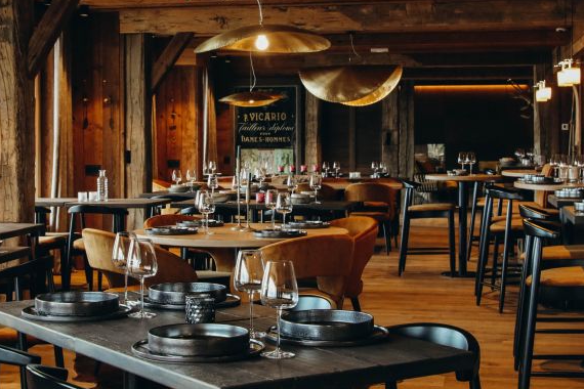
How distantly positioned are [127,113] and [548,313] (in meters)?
5.79

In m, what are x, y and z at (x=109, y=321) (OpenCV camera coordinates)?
(-0.54, 0.38, 2.85)

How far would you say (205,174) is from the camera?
13319mm

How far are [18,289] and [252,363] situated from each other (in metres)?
2.28

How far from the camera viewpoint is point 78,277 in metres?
9.55

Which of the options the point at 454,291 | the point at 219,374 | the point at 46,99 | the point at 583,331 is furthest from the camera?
the point at 46,99

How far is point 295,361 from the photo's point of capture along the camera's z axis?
7.60 ft

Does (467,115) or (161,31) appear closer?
(161,31)

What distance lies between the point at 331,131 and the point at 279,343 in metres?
15.6

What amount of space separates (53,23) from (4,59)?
57 centimetres

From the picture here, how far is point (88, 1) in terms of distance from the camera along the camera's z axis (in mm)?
10336

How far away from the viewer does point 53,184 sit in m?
10.3

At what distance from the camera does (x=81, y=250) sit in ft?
26.4

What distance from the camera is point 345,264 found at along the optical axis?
4953 millimetres

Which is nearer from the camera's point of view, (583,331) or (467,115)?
(583,331)

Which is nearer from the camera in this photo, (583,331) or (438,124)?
(583,331)

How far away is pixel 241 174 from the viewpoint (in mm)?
7490

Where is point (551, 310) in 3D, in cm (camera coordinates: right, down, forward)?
(200, 89, 753)

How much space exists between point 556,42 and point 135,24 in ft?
21.5

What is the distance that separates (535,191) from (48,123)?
5.17 m

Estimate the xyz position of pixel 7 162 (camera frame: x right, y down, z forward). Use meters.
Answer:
(-2.39, -0.27, 7.97)

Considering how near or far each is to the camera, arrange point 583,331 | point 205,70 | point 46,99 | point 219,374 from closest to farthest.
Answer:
point 219,374 → point 583,331 → point 46,99 → point 205,70

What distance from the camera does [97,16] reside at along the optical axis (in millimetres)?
11071
